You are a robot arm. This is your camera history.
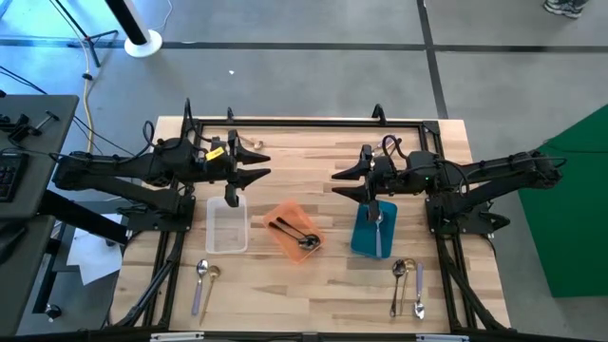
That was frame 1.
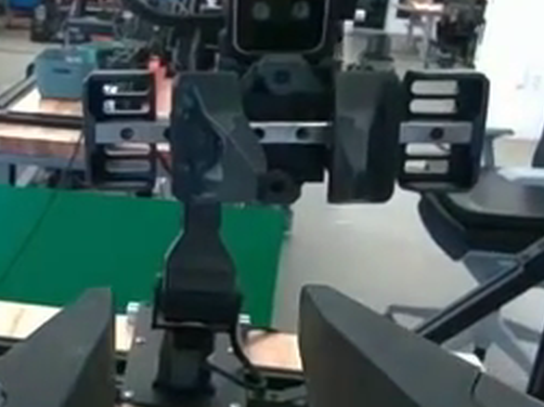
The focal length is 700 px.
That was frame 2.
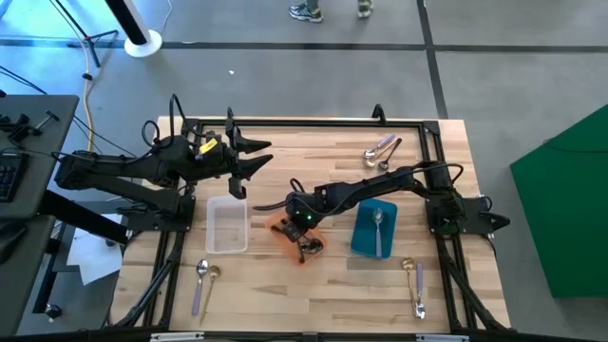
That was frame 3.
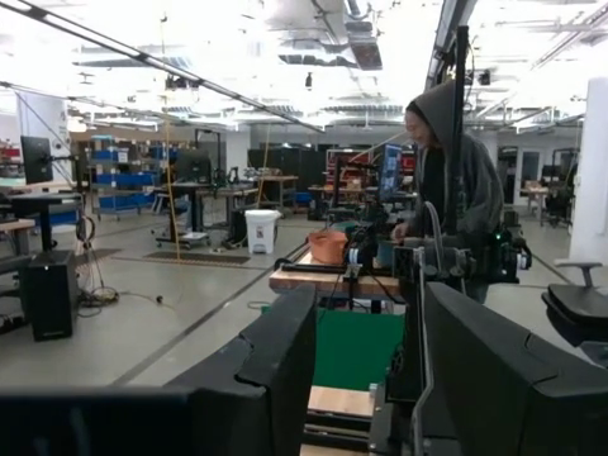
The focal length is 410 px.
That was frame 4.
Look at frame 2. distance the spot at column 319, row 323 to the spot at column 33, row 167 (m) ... 1.78
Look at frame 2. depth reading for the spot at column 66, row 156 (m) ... 1.72
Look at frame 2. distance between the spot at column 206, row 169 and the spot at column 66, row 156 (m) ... 1.49
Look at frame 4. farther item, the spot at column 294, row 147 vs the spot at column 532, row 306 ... spot at column 294, row 147
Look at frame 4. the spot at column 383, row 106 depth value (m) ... 5.29
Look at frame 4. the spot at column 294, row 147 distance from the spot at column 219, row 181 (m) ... 1.15
